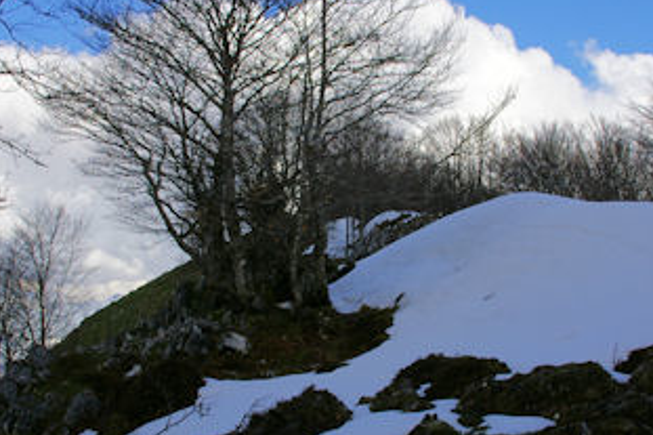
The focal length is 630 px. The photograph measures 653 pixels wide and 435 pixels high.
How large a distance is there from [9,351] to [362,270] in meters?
21.1

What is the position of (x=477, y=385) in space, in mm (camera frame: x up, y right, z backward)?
(-2070, 1863, -7668)

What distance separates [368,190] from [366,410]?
7.81 metres

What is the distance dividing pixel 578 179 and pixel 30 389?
1564 inches

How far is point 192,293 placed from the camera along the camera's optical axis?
1594 centimetres

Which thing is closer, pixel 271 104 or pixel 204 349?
pixel 204 349

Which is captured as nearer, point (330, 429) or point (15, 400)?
point (330, 429)

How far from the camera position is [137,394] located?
10.7 m

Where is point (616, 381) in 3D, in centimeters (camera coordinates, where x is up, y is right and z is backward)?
(-177, 314, -670)

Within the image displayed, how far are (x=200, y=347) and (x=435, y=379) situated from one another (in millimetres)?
5250

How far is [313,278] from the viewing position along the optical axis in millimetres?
14673

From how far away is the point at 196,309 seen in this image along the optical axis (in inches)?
600

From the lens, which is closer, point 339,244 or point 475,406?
point 475,406

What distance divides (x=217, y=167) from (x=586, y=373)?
9981 millimetres

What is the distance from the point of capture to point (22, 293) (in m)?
30.6

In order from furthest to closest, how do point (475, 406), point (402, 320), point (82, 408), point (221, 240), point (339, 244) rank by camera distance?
point (339, 244) > point (221, 240) > point (402, 320) > point (82, 408) > point (475, 406)

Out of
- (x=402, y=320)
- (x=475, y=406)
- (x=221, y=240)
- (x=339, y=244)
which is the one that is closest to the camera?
(x=475, y=406)

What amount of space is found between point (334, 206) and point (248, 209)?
6.90 ft

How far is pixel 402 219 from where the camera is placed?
33.2m

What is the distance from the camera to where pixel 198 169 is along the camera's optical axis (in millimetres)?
14760

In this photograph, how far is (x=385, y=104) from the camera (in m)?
14.6

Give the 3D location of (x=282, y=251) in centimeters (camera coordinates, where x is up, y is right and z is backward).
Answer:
(-81, -106, -1511)

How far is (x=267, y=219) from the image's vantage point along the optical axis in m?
15.0
